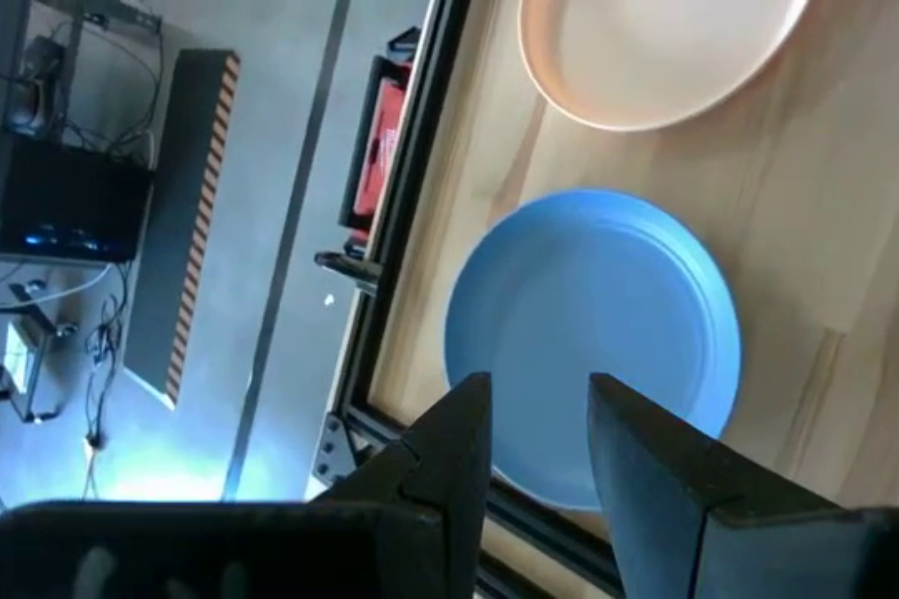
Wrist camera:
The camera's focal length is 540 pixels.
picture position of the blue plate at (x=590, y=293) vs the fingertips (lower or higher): Higher
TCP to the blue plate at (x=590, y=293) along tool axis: 9 in
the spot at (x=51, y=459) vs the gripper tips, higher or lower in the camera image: Lower
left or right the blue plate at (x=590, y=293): Right
